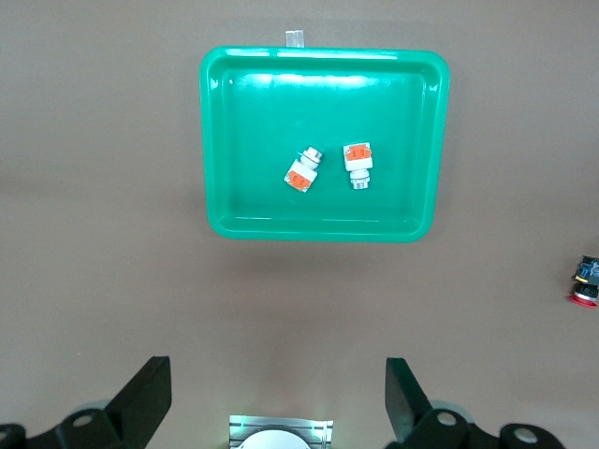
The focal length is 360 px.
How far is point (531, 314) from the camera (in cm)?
60.8
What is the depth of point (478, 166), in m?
0.537
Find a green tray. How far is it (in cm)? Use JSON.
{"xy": [273, 102], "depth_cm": 51.3}
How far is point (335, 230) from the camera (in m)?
0.543
